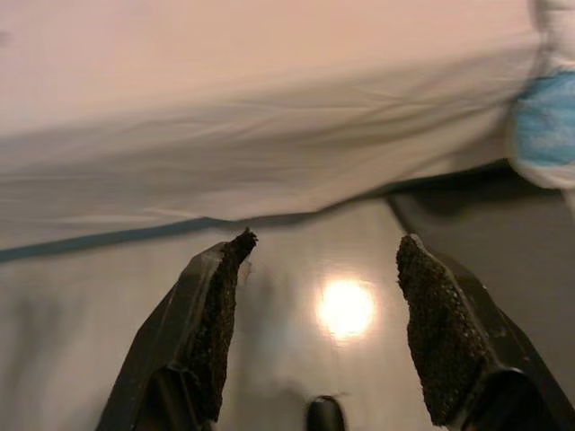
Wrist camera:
Prompt: How far is the surface at (57, 350) from where the picture was taken (cm)? Answer in a sentence.
Response: The distance between the lens and the surface at (57, 350) is 83.2 cm.

Prompt: Which lies at a shorter distance from the camera: the floor located at (349, 305) or the surface at (343, 158)? Answer in a sentence.
Response: Of the surface at (343, 158) and the floor located at (349, 305), the one nearer the lens is the surface at (343, 158).

Prompt: In this photo, does the surface at (446, 403) lie less than 10 cm from the point the shot was taken from?
Response: yes

